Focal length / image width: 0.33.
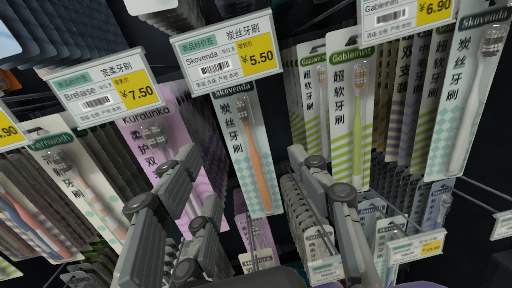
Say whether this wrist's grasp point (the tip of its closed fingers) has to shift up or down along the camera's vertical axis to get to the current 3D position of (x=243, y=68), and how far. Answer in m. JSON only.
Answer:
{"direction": "up", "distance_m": 0.093}

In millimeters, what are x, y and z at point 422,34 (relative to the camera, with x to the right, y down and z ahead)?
(218, -144, 241)

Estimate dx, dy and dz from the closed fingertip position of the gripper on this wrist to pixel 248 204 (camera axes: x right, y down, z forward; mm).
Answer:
(-8, 70, 148)

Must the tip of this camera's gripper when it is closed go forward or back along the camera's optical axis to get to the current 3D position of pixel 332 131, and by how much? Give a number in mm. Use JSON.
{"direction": "forward", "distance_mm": 108}

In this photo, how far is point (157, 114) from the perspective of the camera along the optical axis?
0.713 feet

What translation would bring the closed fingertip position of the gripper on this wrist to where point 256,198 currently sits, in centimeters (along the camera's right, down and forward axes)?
(0.5, 5.9, 14.3)

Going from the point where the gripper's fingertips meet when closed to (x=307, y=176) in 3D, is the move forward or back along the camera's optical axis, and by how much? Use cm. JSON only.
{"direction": "back", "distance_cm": 3.3}

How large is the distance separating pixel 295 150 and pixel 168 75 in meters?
0.402

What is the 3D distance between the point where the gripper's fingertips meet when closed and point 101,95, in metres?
0.146

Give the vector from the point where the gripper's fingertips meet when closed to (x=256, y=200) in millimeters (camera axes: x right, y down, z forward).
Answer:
(5, 63, 145)

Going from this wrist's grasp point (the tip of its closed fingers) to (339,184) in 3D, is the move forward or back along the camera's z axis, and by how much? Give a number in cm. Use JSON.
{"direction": "back", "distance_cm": 4.9}

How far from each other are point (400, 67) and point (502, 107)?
0.919 feet

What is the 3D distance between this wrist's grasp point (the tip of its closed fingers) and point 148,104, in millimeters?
112

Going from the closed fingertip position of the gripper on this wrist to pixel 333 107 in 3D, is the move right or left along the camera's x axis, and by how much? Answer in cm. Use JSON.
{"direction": "right", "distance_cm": 10.7}

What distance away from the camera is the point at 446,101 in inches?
9.17

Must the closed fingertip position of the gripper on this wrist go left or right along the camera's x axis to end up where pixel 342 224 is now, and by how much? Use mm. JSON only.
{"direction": "right", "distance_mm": 43}

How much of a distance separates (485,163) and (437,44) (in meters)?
0.386

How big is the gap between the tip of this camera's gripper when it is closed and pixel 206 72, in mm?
97

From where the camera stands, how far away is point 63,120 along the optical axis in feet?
0.709

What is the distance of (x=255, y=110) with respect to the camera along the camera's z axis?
9.12 inches
